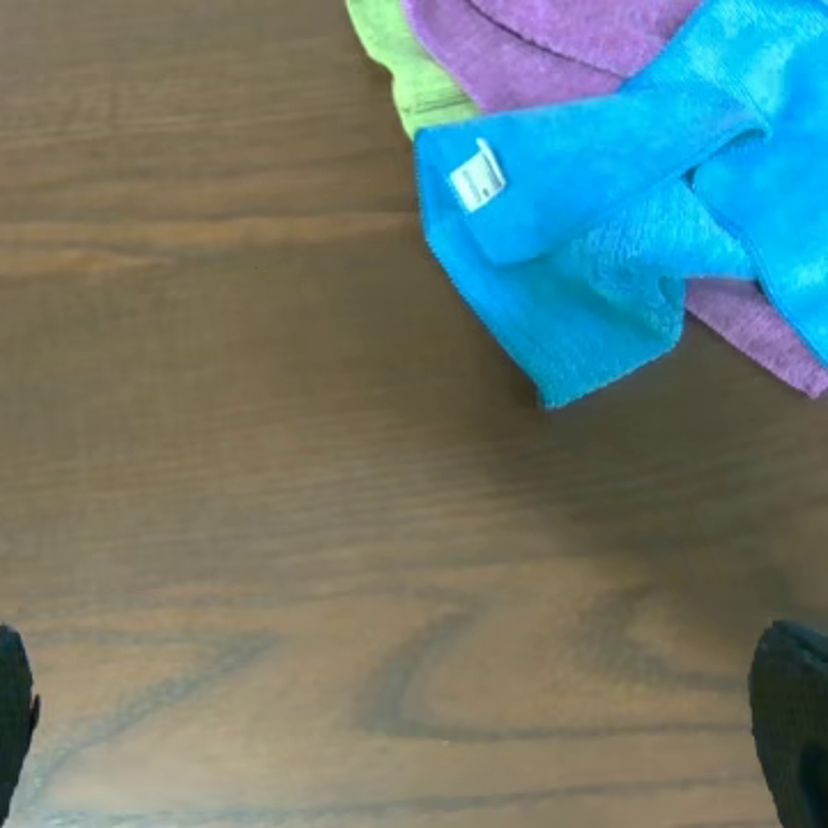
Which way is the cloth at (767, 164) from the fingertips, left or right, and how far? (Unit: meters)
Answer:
right 0.183 m
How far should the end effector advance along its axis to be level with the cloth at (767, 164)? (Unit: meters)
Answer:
0.302 m
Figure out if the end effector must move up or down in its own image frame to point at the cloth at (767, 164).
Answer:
up
